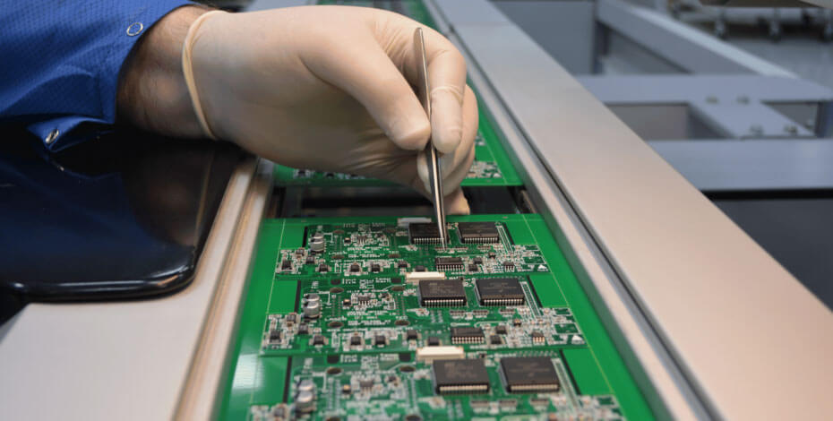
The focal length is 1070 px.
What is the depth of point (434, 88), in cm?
52.1
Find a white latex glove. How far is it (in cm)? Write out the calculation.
Location: (333, 92)
Endpoints: (183, 52), (476, 130)
Span in the image = sqrt((476 - 183)^2 + (130 - 52)^2) = 303 px
Actual span ≈ 15.3 cm
Depth = focal length * actual span / span in the image = 1070 * 15.3 / 303 = 54.0 cm
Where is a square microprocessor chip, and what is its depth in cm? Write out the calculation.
Location: (528, 374)
Endpoints: (501, 371), (557, 378)
Span in the image = sqrt((557 - 501)^2 + (378 - 371)^2) = 56 px
Actual span ≈ 2.2 cm
Depth = focal length * actual span / span in the image = 1070 * 2.2 / 56 = 42.0 cm
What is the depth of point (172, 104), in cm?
57.7
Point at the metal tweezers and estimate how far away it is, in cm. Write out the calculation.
Location: (430, 146)
Endpoints: (417, 28), (442, 246)
Span in the image = sqrt((442 - 417)^2 + (246 - 28)^2) = 219 px
Actual span ≈ 10.3 cm
Depth = focal length * actual span / span in the image = 1070 * 10.3 / 219 = 50.3 cm
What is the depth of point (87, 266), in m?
0.439
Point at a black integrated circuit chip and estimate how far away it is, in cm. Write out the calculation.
Location: (460, 376)
Endpoints: (433, 374), (488, 378)
Span in the image = sqrt((488 - 433)^2 + (378 - 374)^2) = 55 px
Actual span ≈ 2.1 cm
Depth = focal length * actual span / span in the image = 1070 * 2.1 / 55 = 40.9 cm
